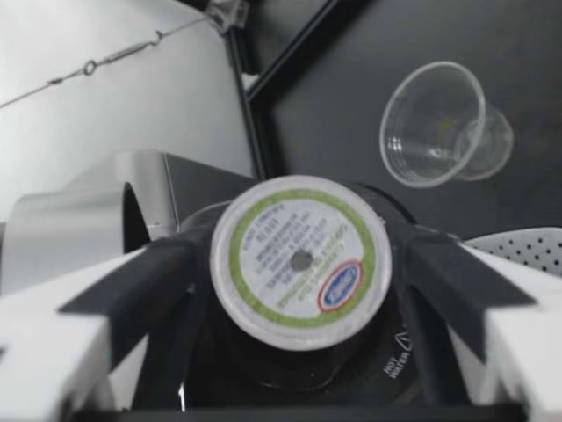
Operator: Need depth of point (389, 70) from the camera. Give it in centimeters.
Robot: 52.7 centimeters
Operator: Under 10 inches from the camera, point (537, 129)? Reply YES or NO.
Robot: NO
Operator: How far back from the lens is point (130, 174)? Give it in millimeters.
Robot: 274 millimeters
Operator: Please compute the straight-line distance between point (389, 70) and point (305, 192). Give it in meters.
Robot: 0.428 meters
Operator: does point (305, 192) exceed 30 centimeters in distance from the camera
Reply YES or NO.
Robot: NO
